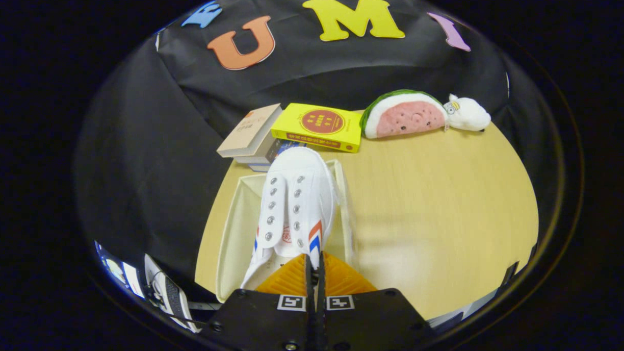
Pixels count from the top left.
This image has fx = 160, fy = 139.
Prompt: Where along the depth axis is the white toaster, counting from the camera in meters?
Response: white toaster not visible

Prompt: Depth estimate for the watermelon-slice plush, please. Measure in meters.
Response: 0.378

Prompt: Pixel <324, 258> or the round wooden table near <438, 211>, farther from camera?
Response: round wooden table near <438, 211>

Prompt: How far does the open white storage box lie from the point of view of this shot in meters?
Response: 0.242

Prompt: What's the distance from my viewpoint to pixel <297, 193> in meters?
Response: 0.160

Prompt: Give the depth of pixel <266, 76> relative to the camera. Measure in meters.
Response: 0.595

